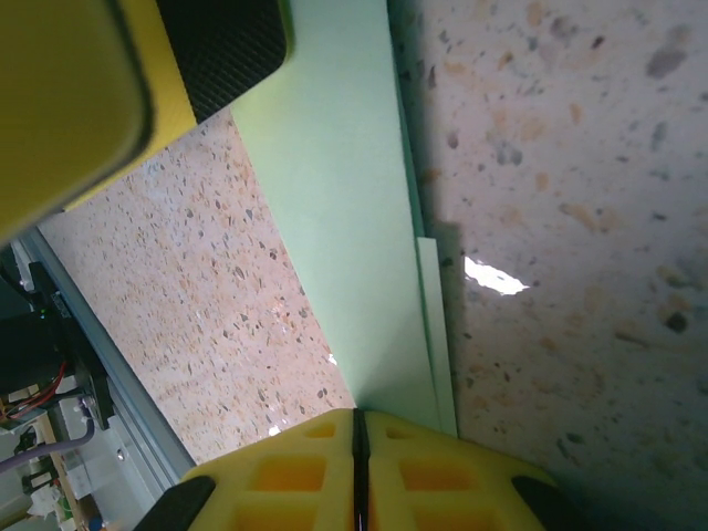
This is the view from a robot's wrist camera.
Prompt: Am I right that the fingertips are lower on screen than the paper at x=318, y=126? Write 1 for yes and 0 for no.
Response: 1

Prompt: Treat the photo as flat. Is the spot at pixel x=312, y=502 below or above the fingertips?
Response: below

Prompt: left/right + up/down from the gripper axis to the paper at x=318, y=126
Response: 0.008 m to the left / 0.060 m up

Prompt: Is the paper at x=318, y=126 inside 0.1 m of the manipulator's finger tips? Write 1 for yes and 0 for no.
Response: 1

